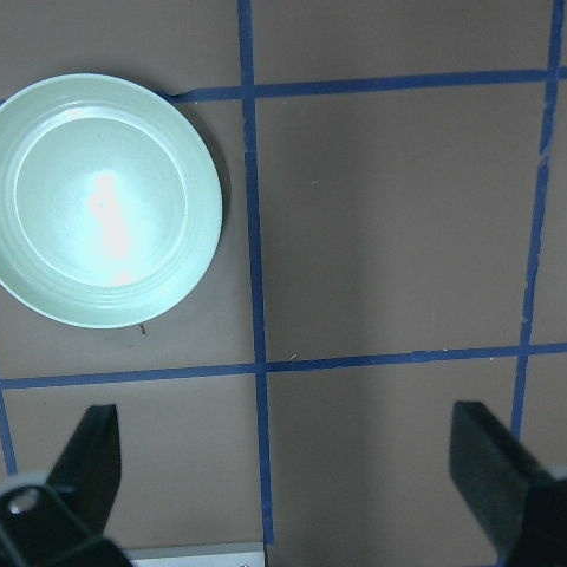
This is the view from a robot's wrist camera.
* **approach-axis distance from the fingertips to the plate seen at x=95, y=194 (centimetres):** 30
* **the plate alignment move from the tool axis (centimetres):** 14 to the left; 5 up
